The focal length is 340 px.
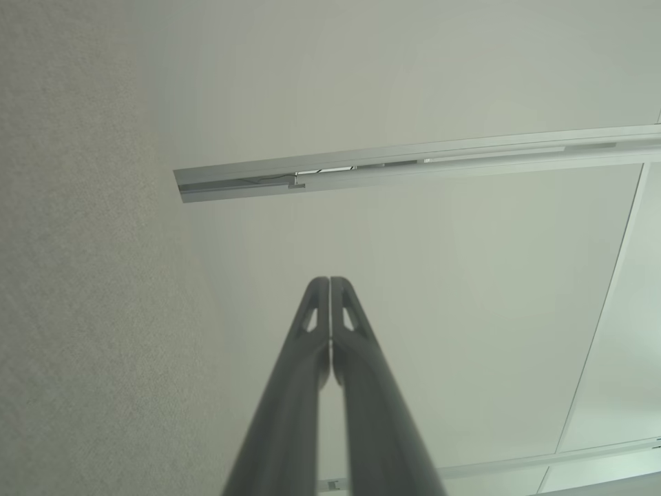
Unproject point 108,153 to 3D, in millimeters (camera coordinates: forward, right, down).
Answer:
(252, -164, -70)

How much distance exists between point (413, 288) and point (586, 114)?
0.519 m

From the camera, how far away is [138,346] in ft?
0.835

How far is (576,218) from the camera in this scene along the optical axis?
31.05 inches

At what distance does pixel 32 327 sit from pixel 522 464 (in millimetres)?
1484

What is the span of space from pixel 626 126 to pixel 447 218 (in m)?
0.422

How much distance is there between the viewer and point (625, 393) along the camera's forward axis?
3.499 ft

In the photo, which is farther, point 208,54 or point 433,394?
point 433,394

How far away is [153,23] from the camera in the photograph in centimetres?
56.3

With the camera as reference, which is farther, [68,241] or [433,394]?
[433,394]

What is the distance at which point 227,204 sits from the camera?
714 mm

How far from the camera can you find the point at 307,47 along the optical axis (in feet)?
1.969

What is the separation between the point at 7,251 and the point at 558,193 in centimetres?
91.1

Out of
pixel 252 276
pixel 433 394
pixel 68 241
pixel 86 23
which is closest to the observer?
pixel 68 241

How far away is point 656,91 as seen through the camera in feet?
2.227

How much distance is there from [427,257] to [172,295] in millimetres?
617

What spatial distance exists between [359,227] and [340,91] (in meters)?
0.279

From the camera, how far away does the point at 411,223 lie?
0.768m

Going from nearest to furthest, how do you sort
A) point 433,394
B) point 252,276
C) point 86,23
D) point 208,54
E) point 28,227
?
1. point 28,227
2. point 86,23
3. point 208,54
4. point 252,276
5. point 433,394

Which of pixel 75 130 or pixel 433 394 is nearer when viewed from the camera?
pixel 75 130

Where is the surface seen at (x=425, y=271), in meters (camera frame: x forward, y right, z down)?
(0.820, 0.232, 0.055)

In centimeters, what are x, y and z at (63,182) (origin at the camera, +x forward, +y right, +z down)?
(20.0, -15.8, -3.9)

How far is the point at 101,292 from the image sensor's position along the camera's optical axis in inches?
8.66
